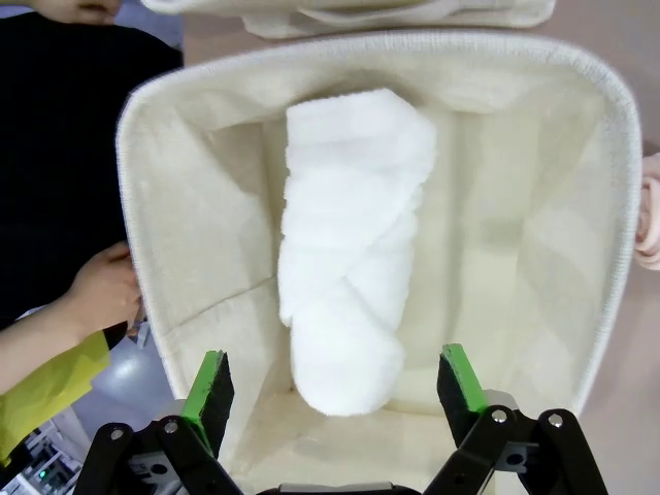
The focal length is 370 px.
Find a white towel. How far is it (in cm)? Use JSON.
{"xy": [345, 258], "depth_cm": 20.6}
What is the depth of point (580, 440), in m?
0.073
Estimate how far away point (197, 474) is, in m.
0.076
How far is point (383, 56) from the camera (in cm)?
11.9
